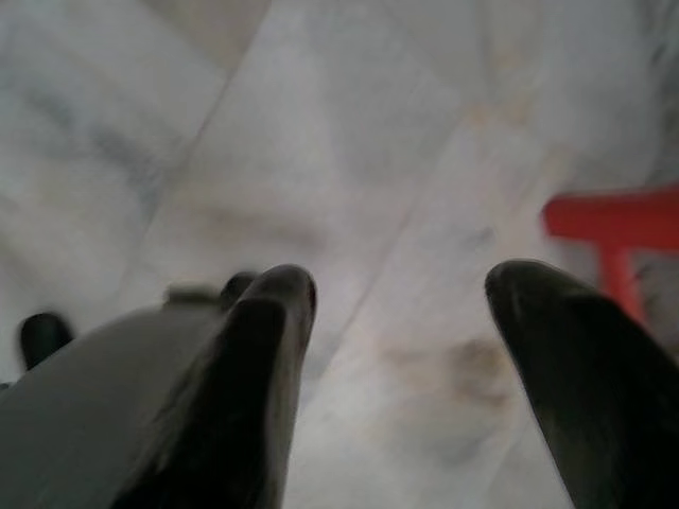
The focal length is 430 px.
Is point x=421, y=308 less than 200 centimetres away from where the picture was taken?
yes

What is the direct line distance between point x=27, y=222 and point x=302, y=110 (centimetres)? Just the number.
41.5

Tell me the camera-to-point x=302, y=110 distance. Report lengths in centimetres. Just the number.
61.5

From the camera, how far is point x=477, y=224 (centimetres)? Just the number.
64.5

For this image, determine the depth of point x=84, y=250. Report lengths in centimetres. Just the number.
60.2

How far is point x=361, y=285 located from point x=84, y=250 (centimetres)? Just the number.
39.5

